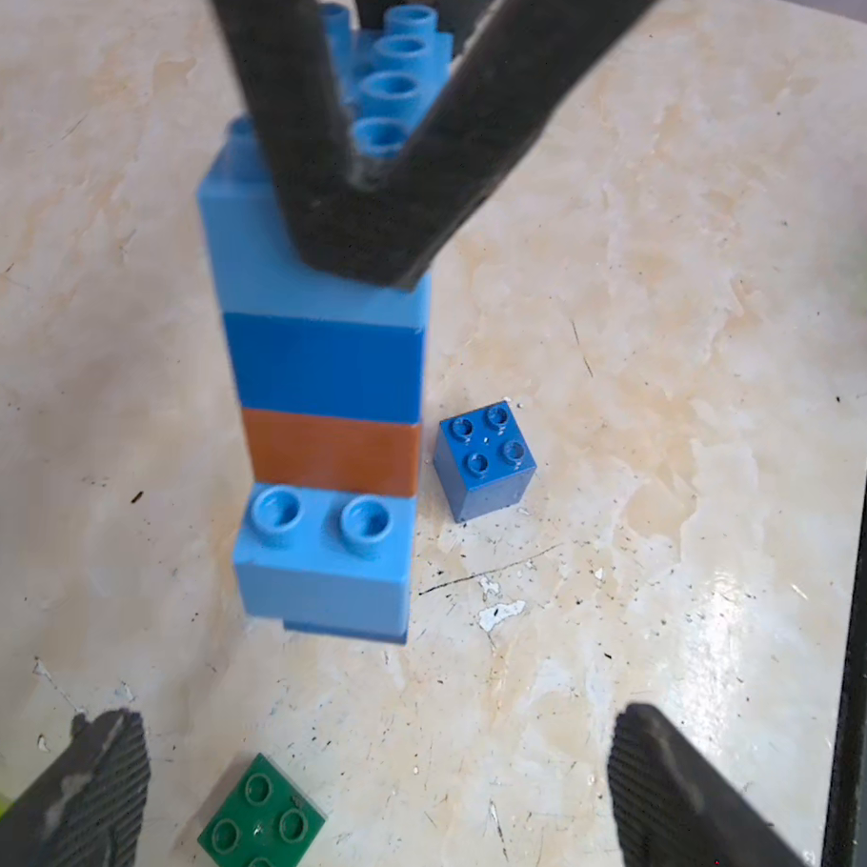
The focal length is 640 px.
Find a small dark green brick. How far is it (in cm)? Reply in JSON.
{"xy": [264, 825], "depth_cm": 21.7}
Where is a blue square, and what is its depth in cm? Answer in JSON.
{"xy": [480, 448], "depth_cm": 26.8}
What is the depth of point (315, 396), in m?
0.103
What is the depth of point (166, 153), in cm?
40.7
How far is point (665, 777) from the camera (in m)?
0.079
